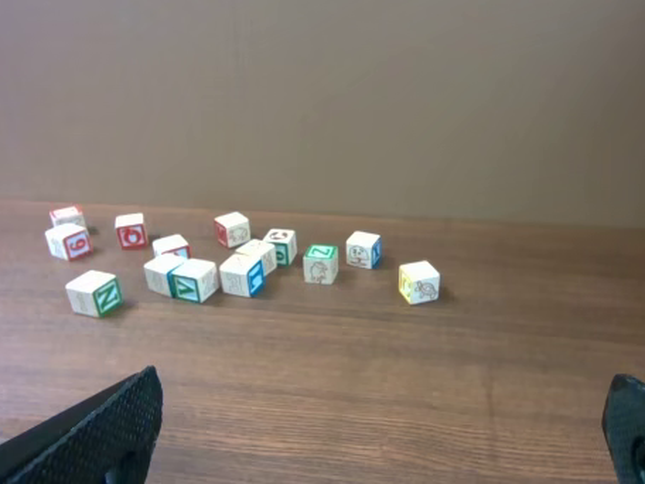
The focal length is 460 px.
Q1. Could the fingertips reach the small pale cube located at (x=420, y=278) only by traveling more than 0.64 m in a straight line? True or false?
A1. False.

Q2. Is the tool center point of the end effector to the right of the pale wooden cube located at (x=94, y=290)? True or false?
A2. True.

